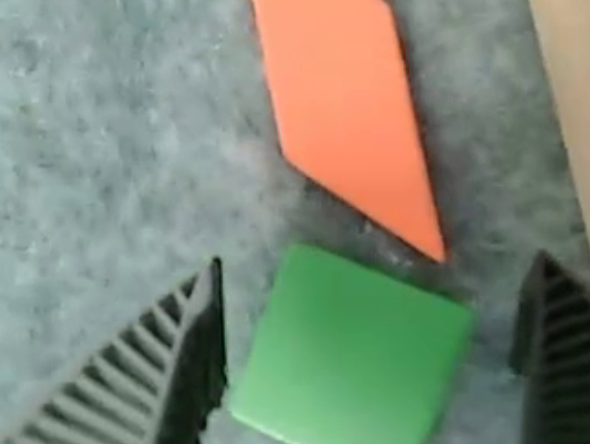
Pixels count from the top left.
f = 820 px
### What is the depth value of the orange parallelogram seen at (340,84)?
~15.0 centimetres

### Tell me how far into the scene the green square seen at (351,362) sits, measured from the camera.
~14.7 centimetres

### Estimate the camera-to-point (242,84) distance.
~16.3 centimetres

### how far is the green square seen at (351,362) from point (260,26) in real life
~6.4 centimetres

